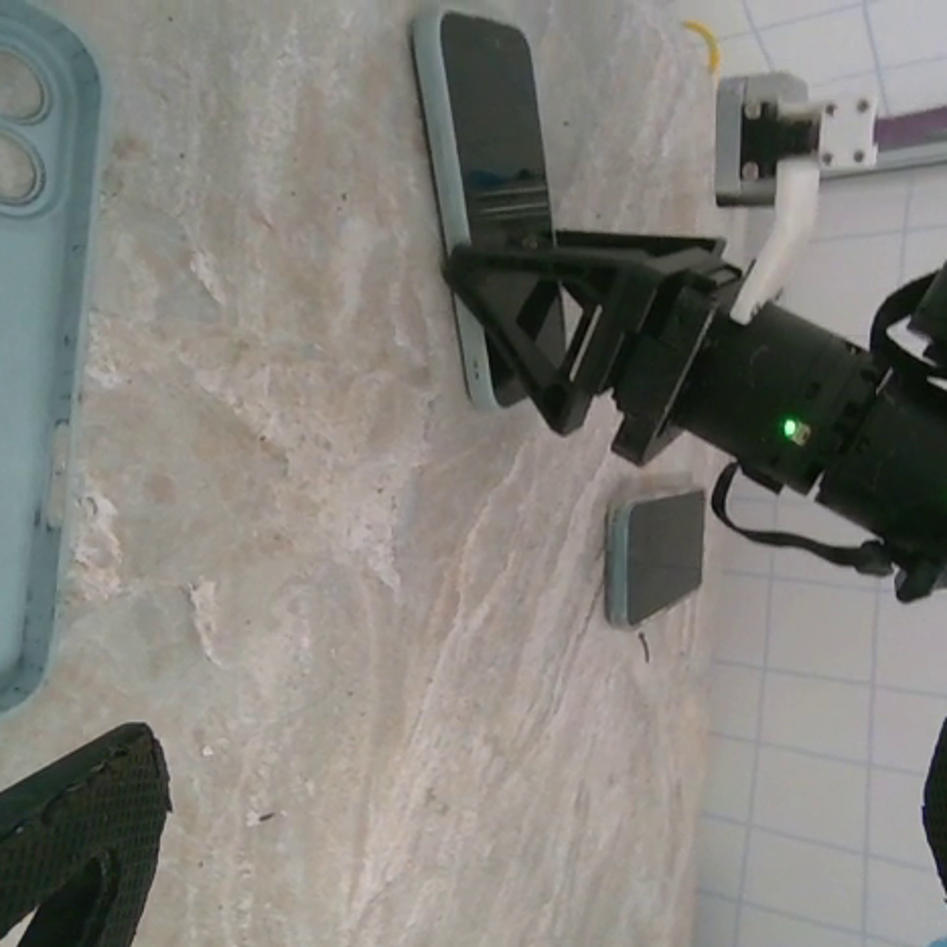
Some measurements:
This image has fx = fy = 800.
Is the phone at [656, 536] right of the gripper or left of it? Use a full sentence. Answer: Measured against the claw, the phone at [656, 536] lies right.
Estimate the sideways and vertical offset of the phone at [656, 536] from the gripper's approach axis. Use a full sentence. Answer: In gripper coordinates, pointing the fingers straight at the phone at [656, 536] calls for a shift of 2.7 in to the right and 6.8 in down.
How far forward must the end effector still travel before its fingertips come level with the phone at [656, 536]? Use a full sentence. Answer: The approach depth from the fingertips to the phone at [656, 536] is about 13.5 in.
